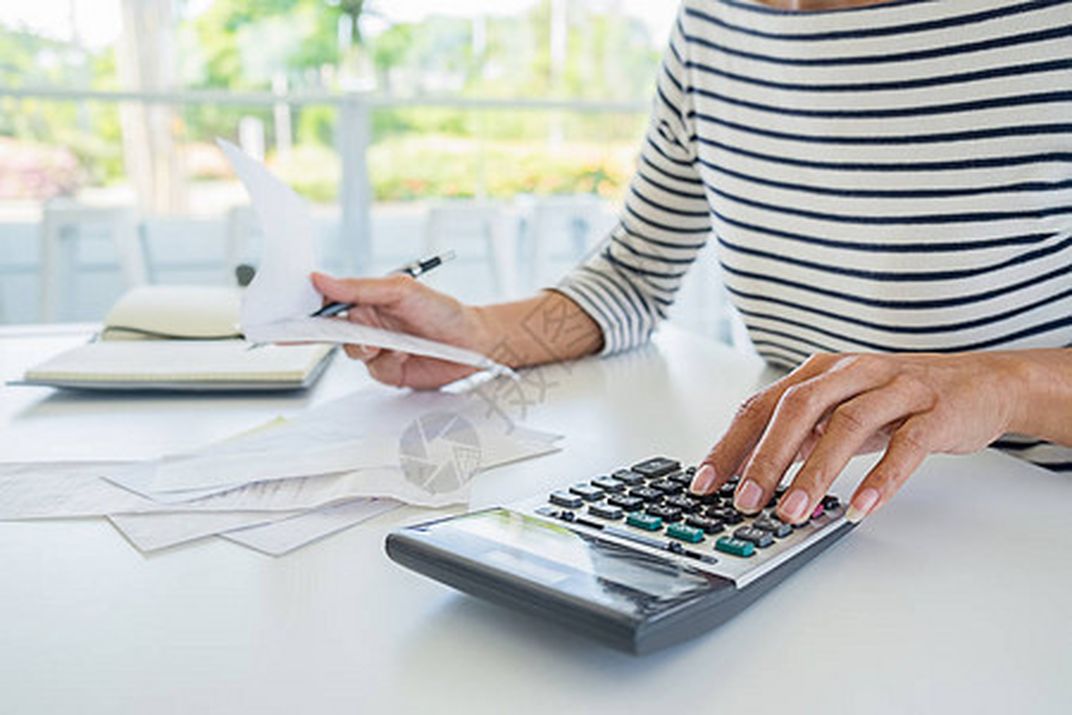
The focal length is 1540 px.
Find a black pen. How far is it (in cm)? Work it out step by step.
Pixel: (403, 270)
Opposite edges: (310, 315), (453, 253)
Span in the image = sqrt((453 - 310)^2 + (315 - 253)^2) = 156 px
Real span ≈ 9.4 cm
Depth = focal length * real span / span in the image = 1540 * 9.4 / 156 = 92.8 cm
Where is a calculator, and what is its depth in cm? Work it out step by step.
Pixel: (620, 554)
Opposite edges: (391, 558), (854, 525)
Span in the image = sqrt((854 - 391)^2 + (558 - 525)^2) = 464 px
Real span ≈ 18.2 cm
Depth = focal length * real span / span in the image = 1540 * 18.2 / 464 = 60.4 cm
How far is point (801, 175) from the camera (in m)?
0.911
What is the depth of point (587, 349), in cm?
98.1
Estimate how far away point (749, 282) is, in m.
0.955
